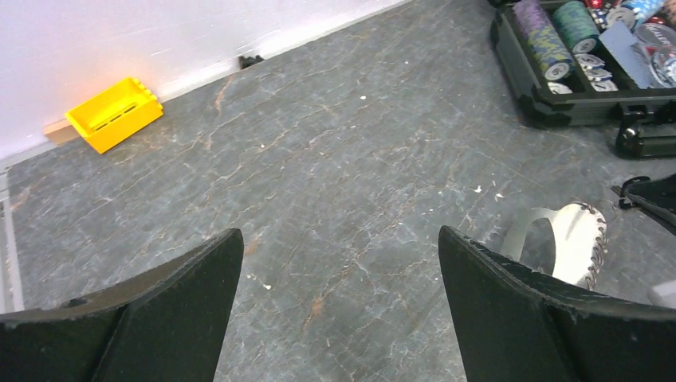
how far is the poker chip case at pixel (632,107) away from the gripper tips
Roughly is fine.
44 centimetres.
